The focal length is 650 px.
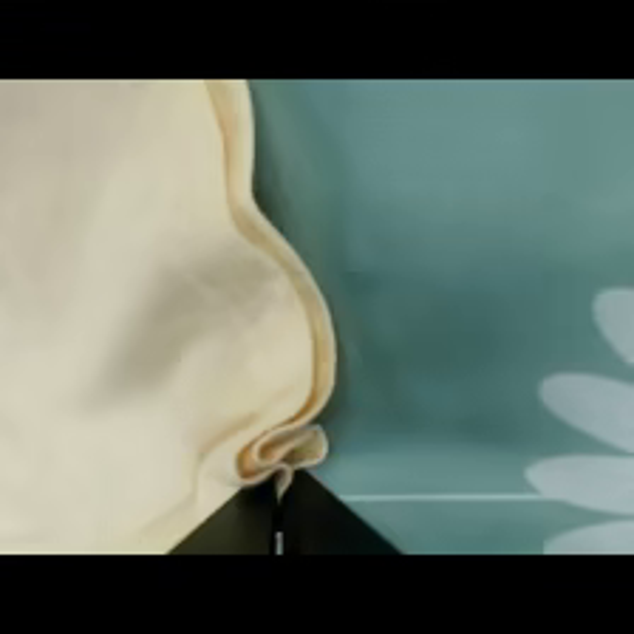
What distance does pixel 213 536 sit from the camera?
0.456ft

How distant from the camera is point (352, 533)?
14.3 cm

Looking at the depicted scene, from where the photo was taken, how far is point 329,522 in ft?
0.488
